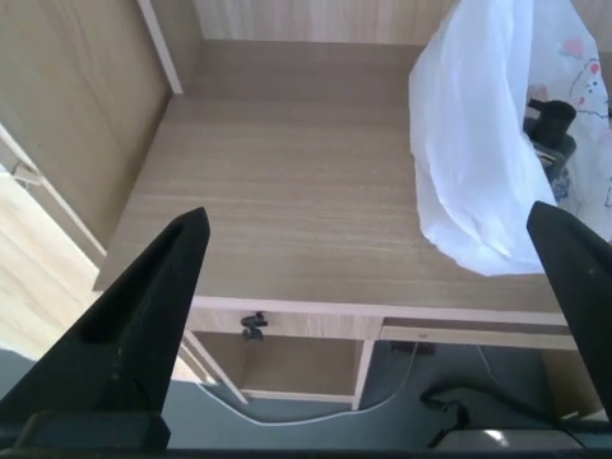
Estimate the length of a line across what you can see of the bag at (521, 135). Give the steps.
Physical span ≈ 21.4 cm
Endpoints: (410, 141), (609, 131)
Span in pixels = √((609 − 410)² + (141 − 131)²) = 199 px
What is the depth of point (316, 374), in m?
0.942
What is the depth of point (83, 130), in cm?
44.4
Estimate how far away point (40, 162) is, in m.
0.391
